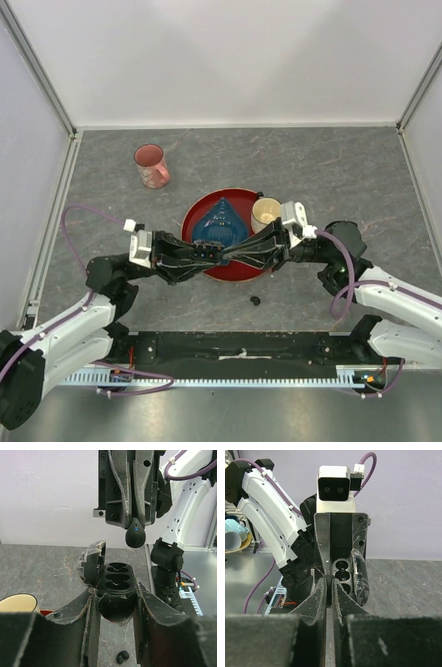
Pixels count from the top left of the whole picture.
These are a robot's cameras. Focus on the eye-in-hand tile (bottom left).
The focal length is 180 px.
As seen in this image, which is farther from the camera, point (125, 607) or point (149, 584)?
point (149, 584)

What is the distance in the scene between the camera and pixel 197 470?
390 mm

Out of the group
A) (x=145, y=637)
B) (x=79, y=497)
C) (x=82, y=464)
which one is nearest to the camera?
(x=145, y=637)

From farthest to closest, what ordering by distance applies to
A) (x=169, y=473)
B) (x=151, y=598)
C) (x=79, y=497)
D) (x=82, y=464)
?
(x=79, y=497) > (x=82, y=464) > (x=169, y=473) > (x=151, y=598)

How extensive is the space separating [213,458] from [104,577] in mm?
443

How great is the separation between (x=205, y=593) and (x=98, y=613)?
525 millimetres

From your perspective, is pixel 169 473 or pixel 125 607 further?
pixel 169 473

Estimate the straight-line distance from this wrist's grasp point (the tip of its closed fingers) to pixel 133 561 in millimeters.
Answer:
561

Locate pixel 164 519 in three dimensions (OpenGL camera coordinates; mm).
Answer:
(245, 175, -769)

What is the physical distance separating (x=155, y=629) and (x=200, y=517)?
82.4cm

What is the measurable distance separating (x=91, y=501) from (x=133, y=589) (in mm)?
709

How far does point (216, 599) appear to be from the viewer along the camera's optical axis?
500mm

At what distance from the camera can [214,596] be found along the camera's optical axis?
51.1 centimetres

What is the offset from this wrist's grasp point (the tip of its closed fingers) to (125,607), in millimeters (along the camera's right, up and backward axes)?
(2, -9, 50)

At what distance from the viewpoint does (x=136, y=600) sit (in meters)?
0.104

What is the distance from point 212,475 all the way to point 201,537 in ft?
1.349

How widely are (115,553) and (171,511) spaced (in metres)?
0.303

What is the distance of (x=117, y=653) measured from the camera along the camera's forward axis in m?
0.373

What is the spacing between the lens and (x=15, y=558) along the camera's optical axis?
738mm

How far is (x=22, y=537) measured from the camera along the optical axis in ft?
2.892

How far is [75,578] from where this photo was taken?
24.02 inches

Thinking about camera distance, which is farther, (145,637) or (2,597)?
(2,597)

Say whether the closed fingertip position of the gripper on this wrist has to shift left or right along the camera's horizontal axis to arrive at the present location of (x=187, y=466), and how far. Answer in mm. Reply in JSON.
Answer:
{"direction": "right", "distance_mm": 161}

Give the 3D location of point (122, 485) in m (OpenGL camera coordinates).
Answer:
(0.013, 0.067, -0.161)

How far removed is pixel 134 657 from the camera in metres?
0.363

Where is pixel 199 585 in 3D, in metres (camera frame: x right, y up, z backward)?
(0.296, -0.089, -0.559)

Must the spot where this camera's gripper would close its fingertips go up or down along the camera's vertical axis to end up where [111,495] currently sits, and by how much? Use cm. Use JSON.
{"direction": "up", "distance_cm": 9.1}
